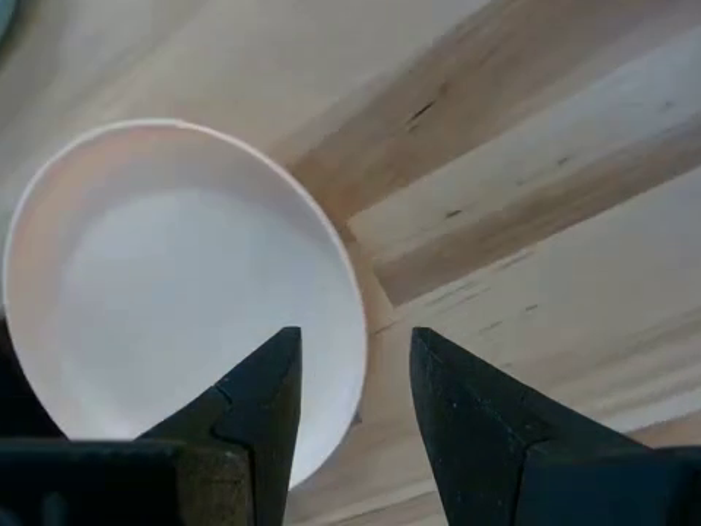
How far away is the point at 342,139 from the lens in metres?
0.199

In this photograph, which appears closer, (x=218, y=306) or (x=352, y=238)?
(x=352, y=238)

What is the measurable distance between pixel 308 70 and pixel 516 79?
0.266 ft

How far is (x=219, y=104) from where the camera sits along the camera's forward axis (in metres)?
0.206

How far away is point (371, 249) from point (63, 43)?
6.87 inches

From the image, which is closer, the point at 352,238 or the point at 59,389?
the point at 352,238

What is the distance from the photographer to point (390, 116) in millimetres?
193

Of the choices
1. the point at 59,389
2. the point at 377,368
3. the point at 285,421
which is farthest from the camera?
the point at 59,389

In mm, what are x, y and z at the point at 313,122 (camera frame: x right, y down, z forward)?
(-16, -59, 199)

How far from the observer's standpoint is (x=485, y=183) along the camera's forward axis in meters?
0.192

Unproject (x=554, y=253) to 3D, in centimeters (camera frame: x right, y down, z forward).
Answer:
(8.0, -0.4, 19.3)

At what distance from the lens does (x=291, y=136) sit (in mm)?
203

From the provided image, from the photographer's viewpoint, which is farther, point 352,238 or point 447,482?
point 352,238

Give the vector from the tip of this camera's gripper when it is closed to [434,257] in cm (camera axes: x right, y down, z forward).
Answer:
(3.2, -2.2, 9.2)

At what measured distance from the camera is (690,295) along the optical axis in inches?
7.33

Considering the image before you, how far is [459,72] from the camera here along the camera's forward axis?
18.4cm

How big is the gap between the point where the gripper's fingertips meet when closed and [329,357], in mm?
109

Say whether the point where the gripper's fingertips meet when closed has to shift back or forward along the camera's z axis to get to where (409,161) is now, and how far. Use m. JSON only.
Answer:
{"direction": "forward", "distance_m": 0.086}

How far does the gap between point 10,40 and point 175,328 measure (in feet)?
0.533

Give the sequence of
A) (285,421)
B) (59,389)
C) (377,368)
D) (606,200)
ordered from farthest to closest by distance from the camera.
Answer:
(59,389) → (377,368) → (606,200) → (285,421)

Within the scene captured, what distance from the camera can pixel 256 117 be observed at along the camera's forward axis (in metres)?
0.204

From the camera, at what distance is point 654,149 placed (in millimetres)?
177

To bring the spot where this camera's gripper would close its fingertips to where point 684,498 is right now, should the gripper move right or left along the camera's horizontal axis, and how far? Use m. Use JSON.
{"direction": "right", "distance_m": 0.024}

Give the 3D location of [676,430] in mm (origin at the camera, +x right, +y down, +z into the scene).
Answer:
(132, 68, 199)

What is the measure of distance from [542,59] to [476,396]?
0.150m

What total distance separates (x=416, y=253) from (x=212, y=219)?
0.095 metres

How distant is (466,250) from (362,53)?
0.295 ft
